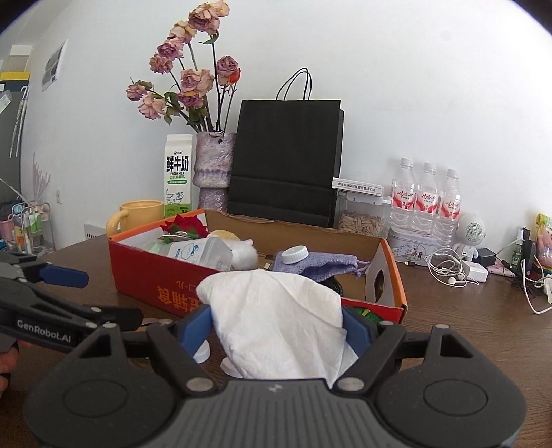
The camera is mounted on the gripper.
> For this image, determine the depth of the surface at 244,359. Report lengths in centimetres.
11.6 centimetres
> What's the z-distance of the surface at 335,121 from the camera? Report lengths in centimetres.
48.9 centimetres
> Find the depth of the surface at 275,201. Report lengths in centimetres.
59.1 centimetres
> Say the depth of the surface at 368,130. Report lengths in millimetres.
572 millimetres
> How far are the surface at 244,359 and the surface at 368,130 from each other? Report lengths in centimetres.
63.0 centimetres
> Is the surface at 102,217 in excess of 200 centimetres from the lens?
no
